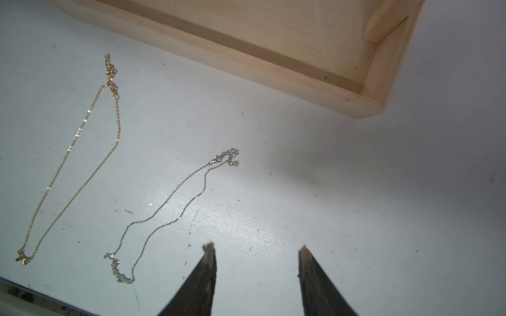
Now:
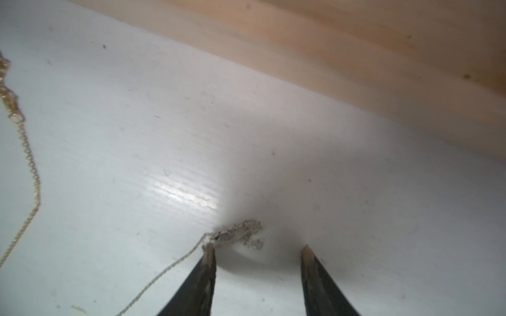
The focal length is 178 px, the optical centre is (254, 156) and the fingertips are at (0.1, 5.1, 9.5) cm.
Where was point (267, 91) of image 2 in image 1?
[239, 85]
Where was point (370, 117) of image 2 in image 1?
[288, 96]
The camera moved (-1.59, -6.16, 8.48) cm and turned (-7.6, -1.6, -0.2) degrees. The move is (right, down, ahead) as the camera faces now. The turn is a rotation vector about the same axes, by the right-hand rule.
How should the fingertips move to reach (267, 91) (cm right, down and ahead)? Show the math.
In image 1: (239, 85)
Lens distortion: small, but non-square pixels can throw off triangulation
Depth ~ 8.0 cm
Right of the camera ~ 0.6 cm
Down from the camera ~ -2.7 cm
Offset = (right, down, depth) - fingertips = (0.6, -2.7, 8.0) - (0.1, 5.1, 9.5) = (0.5, -7.8, -1.5) cm
Between the fingers? no
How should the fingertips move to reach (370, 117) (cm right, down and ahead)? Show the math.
In image 1: (288, 96)
Lens distortion: small
Corrected for the turn = (288, 96) rotated by (7.6, 1.6, 0.2) degrees = (296, 68)
Disparity in x = 296 - 370 = -74 px
Pixels from centre = 296 - 254 = 42 px
Depth = (focal length * move right - pixels from centre * move ahead) / disparity = (178 * (-1.59) - 42 * 8.48) / (-74) = (-283.02 - 356.16) / (-74) = -639.18 / (-74) = 8.6 cm
Right of the camera = (x - centre x) * depth / focal length = (370 - 254) * 8.6 / 178 = 5.6 cm
Down from the camera = (y - centre y) * depth / focal length = (117 - 156) * 8.6 / 178 = -1.9 cm
Offset = (right, down, depth) - fingertips = (5.6, -1.9, 8.6) - (0.1, 5.1, 9.5) = (5.5, -7.0, -0.9) cm
Between the fingers? no
